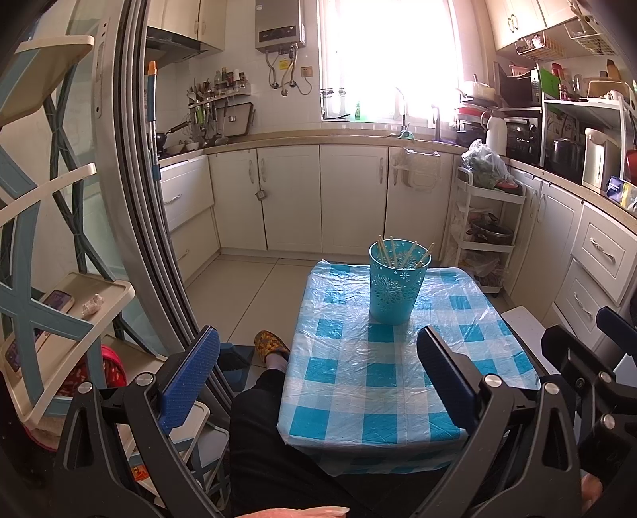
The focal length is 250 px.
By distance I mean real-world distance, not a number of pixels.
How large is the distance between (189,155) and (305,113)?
928 millimetres

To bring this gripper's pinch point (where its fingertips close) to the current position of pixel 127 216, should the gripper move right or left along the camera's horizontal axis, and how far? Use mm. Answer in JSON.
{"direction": "left", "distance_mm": 292}

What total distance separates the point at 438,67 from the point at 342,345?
205.7 cm

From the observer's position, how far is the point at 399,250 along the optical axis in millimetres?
546

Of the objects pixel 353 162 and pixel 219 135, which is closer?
pixel 353 162

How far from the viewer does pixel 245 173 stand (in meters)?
1.385

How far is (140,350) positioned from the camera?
356mm

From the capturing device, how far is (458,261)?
117.4 cm

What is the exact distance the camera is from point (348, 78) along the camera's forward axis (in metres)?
1.484

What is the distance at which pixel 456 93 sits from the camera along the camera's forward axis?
1289 mm

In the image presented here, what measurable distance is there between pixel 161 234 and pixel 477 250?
1.430 m

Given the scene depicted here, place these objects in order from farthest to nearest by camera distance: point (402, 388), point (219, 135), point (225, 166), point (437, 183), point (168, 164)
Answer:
point (219, 135), point (225, 166), point (437, 183), point (168, 164), point (402, 388)

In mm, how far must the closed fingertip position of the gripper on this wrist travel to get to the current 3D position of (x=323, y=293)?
505

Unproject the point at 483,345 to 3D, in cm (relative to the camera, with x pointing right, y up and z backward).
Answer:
(37.1, -19.3, -43.0)

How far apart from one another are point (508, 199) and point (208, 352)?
1320 mm

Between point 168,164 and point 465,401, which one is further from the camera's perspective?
point 168,164

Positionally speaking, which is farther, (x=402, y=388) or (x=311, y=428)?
(x=402, y=388)

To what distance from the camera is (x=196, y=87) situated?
145.8cm

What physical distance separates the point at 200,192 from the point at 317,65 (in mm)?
1264

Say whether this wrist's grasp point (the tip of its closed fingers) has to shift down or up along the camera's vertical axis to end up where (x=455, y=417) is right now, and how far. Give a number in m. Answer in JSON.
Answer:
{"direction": "down", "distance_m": 0.025}

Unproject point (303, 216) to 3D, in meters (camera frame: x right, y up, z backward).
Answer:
(-0.077, 0.252, -1.466)

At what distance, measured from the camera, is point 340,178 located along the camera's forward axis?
1308mm

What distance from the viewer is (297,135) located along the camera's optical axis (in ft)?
5.360

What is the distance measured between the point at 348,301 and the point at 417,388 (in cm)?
28.2

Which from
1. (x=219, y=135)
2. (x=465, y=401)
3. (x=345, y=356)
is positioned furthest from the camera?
(x=219, y=135)

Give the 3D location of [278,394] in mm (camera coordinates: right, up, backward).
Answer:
(-78, -274, -439)

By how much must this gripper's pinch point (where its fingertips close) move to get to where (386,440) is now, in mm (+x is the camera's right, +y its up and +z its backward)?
(109, -249, -163)
